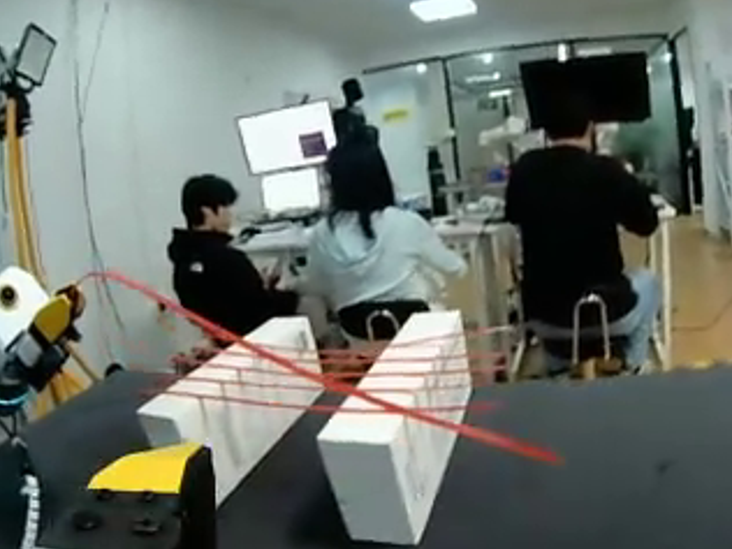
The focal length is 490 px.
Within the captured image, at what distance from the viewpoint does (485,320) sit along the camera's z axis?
216.4cm

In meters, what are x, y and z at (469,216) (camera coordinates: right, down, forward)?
(0.448, -0.254, 2.094)

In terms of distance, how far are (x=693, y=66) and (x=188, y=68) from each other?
4.68m

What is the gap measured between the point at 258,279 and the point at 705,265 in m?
3.36

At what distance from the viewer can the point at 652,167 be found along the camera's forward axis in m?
4.87

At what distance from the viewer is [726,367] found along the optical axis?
1.611 feet

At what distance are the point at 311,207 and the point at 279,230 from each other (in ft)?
0.85

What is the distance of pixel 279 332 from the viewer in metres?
0.63

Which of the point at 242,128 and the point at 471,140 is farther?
the point at 471,140

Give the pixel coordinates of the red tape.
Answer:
(455, 427)

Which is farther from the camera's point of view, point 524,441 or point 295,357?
point 295,357

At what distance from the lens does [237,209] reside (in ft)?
12.84

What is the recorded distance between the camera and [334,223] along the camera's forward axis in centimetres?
165.4

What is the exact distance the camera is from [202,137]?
3.50 metres

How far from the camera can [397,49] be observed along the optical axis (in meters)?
5.47

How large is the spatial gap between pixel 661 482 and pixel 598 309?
123.6 cm

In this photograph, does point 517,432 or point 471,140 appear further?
point 471,140

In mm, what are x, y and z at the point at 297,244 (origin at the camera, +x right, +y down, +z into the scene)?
(-330, -139, 2326)
